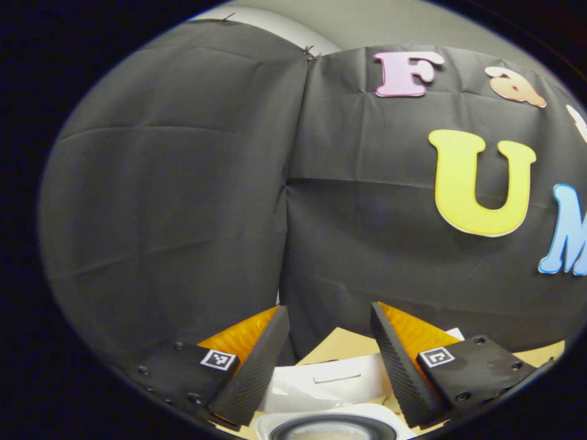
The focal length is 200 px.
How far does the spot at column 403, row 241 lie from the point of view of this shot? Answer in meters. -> Maybe 0.50 m.
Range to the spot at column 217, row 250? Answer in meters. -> About 0.58 m.
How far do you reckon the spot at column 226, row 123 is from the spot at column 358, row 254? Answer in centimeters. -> The distance is about 65 cm.
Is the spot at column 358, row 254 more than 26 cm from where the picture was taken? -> Yes
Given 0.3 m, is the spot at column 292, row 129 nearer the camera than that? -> No
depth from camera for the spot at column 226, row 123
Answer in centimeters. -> Estimated at 53 cm.
